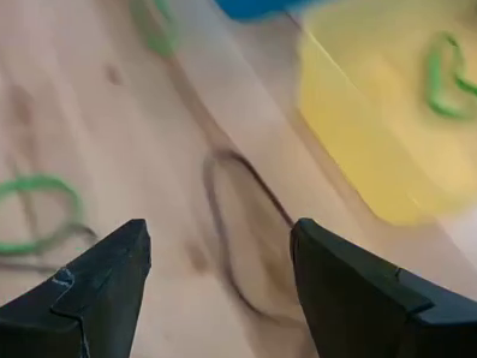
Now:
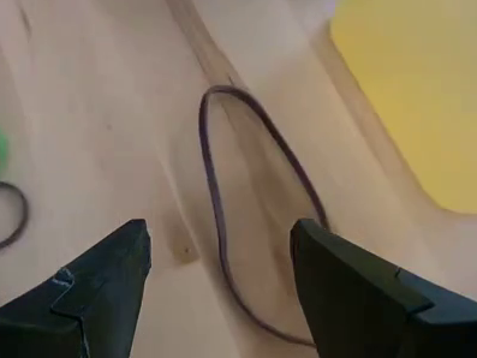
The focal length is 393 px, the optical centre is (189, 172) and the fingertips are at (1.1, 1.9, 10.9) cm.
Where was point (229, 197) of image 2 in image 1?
[230, 226]
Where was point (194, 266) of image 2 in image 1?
[207, 273]
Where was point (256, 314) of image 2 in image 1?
[253, 304]
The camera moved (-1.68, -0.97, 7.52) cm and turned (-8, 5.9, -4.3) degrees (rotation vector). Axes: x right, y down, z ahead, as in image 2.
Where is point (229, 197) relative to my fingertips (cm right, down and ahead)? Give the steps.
Match in image 1: (230, 226)
Lens distortion: small
With the camera's turn undone = (230, 226) rotated by (8, -5.9, 4.3) degrees = (187, 172)
Shift in x = 187 - 229 = -42 px
Pixels from centre = 187 - 189 = -2 px
Depth = (focal length * move right - pixels from centre * move ahead) / shift = (393 * (-1.68) - (-2) * 7.52) / (-42) = (-660.24 - (-15.04)) / (-42) = -645.2 / (-42) = 15.4 cm
Right of the camera = (x - centre x) * depth / focal length = (229 - 189) * 15.4 / 393 = 1.6 cm
Down from the camera = (y - centre y) * depth / focal length = (197 - 172) * 15.4 / 393 = 1.0 cm
From the fingertips = (right, down, depth) - fingertips = (1.6, 1.0, 15.4) - (1.1, 1.9, 10.9) = (0.5, -0.9, 4.5) cm
Between the fingers? no
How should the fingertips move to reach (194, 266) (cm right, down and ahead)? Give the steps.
Match in image 1: (207, 273)
Lens distortion: small
With the camera's turn undone = (207, 273) rotated by (8, -5.9, 4.3) degrees = (161, 216)
Shift in y = 216 - 266 = -50 px
Pixels from centre = 216 - 172 = 44 px
Depth = (focal length * move down - pixels from centre * move ahead) / shift = (393 * (-0.97) - 44 * 7.52) / (-50) = (-381.21 - 330.88) / (-50) = -712.09 / (-50) = 14.2 cm
Right of the camera = (x - centre x) * depth / focal length = (194 - 189) * 14.2 / 393 = 0.2 cm
Down from the camera = (y - centre y) * depth / focal length = (266 - 172) * 14.2 / 393 = 3.4 cm
From the fingertips = (right, down, depth) - fingertips = (0.2, 3.4, 14.2) - (1.1, 1.9, 10.9) = (-0.9, 1.5, 3.3) cm
Between the fingers? no
